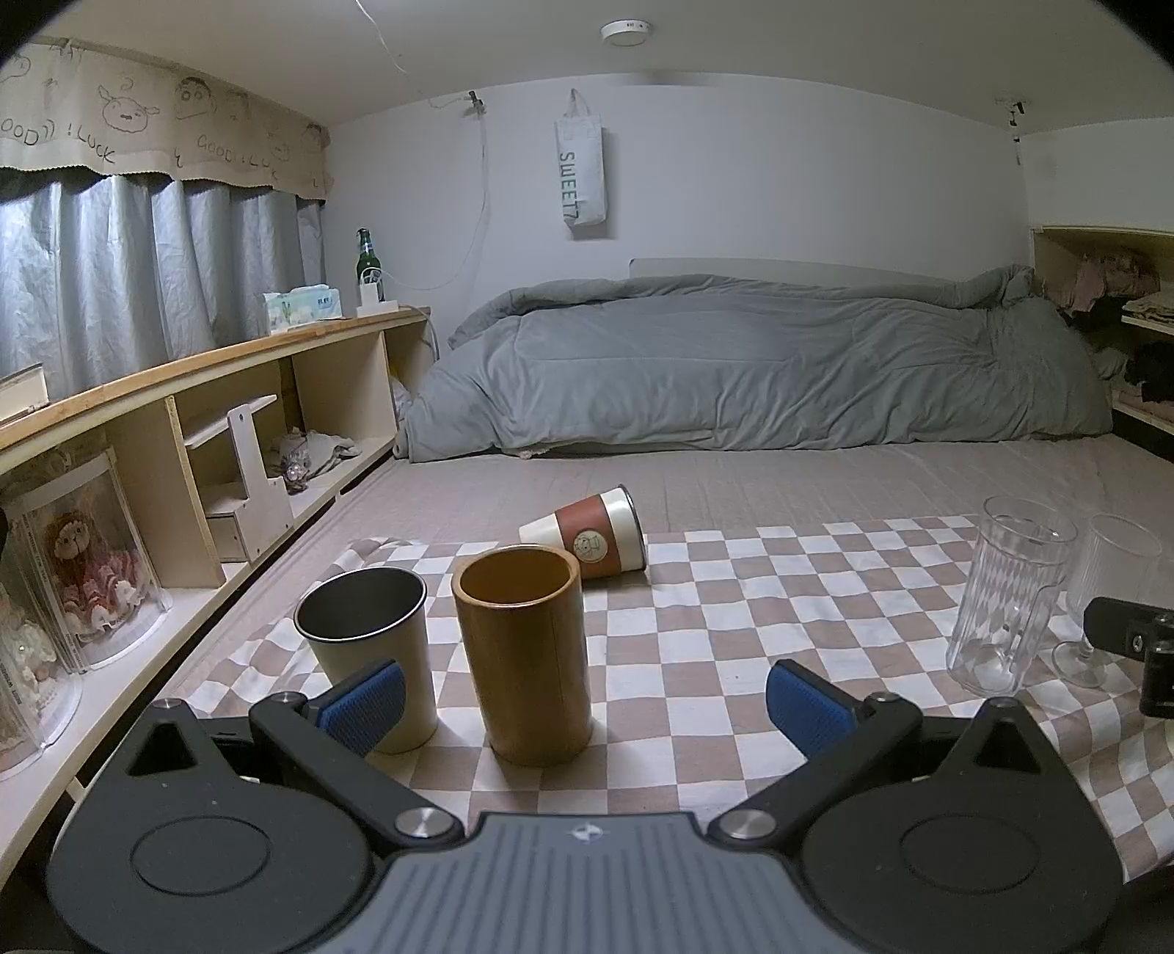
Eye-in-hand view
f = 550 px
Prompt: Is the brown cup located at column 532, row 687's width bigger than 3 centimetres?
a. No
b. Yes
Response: b

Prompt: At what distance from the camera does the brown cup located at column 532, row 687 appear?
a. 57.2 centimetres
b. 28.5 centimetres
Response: b

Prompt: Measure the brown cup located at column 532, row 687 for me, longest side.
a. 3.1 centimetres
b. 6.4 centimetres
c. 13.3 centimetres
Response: c

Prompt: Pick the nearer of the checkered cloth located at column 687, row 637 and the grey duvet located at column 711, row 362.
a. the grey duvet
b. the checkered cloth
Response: b

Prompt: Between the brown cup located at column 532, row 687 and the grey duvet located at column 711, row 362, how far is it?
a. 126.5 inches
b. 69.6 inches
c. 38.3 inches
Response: c

